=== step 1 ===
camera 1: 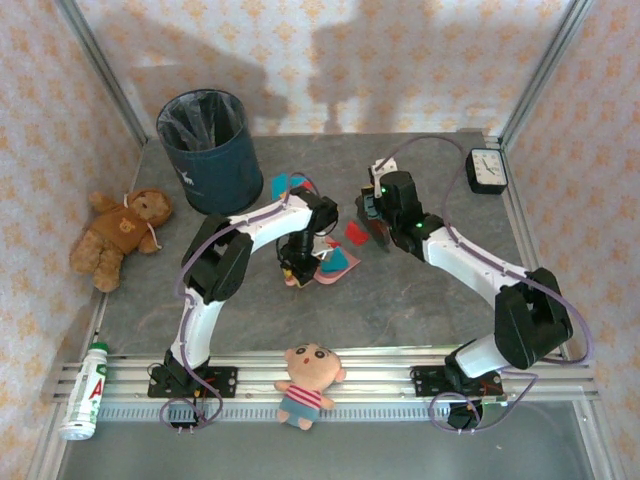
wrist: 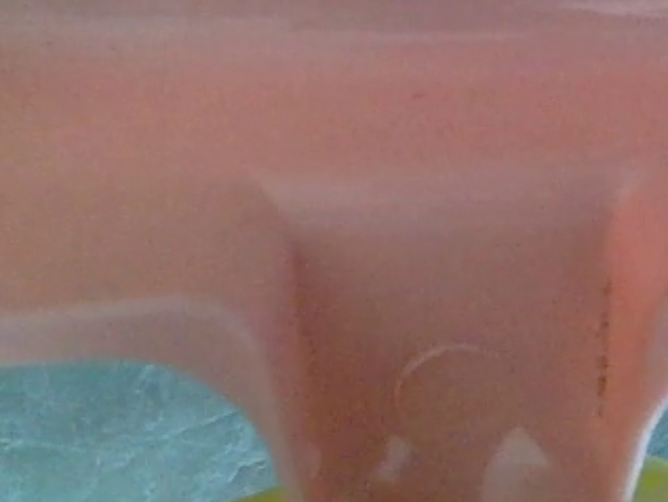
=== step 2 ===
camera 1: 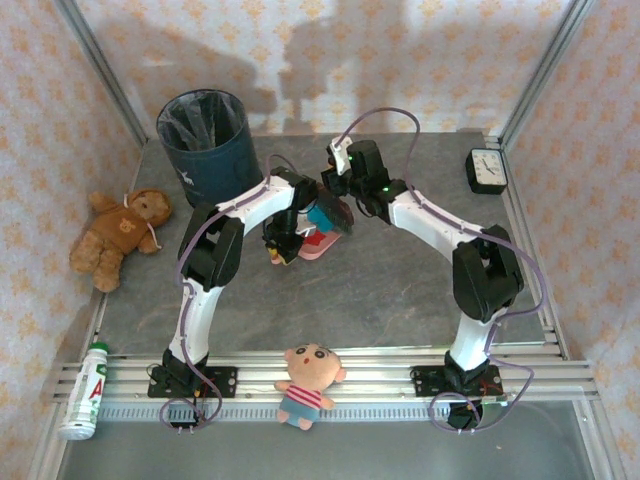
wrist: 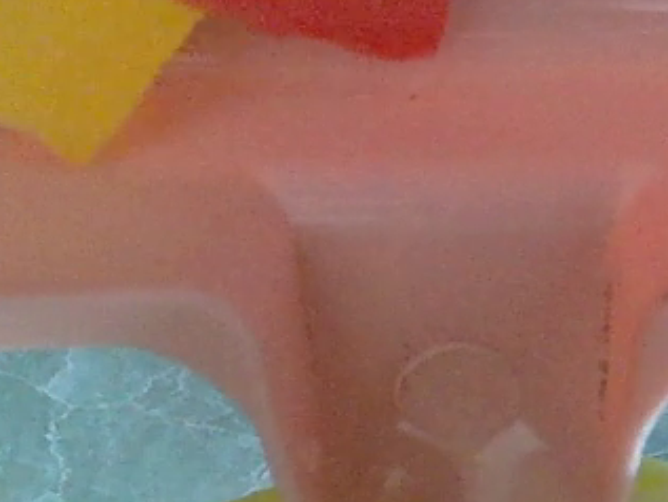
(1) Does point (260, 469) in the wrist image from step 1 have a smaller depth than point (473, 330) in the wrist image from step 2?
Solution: nope
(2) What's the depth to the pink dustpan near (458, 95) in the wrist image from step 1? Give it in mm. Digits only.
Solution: 66
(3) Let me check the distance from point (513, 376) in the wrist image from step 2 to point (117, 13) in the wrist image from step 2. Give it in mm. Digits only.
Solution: 41
